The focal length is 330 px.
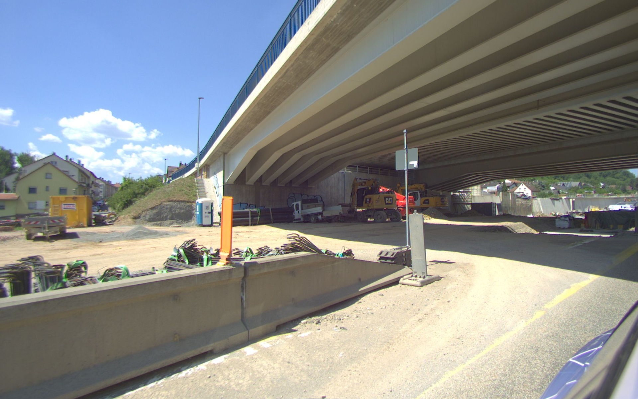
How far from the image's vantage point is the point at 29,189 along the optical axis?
61.5 meters

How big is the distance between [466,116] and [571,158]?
24408 mm

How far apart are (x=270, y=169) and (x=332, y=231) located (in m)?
13.5

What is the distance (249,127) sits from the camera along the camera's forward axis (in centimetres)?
2262

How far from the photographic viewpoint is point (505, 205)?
223 ft

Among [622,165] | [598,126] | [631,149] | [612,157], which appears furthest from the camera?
[622,165]

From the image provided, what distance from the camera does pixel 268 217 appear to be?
2763 cm

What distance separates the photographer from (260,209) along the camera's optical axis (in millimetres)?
27308

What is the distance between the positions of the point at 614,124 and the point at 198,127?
1602 inches

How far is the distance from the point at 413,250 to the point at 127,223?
90.0 ft

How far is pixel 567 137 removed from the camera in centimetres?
2876

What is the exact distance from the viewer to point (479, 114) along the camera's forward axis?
17.8 meters

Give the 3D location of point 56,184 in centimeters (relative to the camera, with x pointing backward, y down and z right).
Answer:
(-6334, -212, -4957)

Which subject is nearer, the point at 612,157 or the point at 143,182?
the point at 612,157

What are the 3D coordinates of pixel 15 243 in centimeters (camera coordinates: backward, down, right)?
(-1587, 219, -1438)

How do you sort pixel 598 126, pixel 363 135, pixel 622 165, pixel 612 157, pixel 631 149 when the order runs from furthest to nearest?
pixel 622 165 > pixel 612 157 > pixel 631 149 > pixel 598 126 > pixel 363 135

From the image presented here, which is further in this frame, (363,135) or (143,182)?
(143,182)

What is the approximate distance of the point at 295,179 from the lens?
36.3m

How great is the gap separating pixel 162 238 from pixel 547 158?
122 feet

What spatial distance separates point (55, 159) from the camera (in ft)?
251

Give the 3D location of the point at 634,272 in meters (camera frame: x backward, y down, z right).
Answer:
(-6.71, 1.49, 6.50)

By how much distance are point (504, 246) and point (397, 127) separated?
9.34m

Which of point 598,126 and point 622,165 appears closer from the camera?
point 598,126
